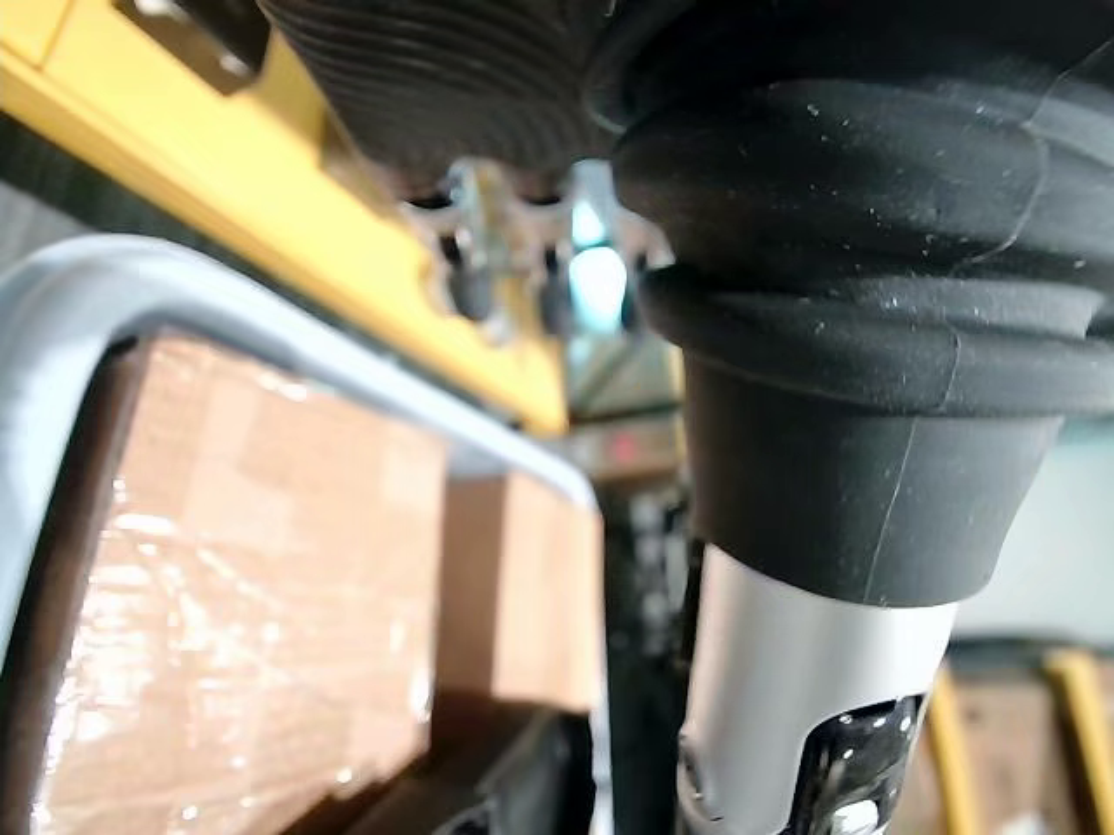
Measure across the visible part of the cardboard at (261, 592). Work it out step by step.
True size ≈ 12.6 cm
Edge pixels: (64, 582), (435, 602)
Size in the image = sqrt((435 - 64)^2 + (602 - 582)^2) = 372 px
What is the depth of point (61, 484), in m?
0.122
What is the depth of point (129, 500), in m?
0.122
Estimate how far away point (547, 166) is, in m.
0.089
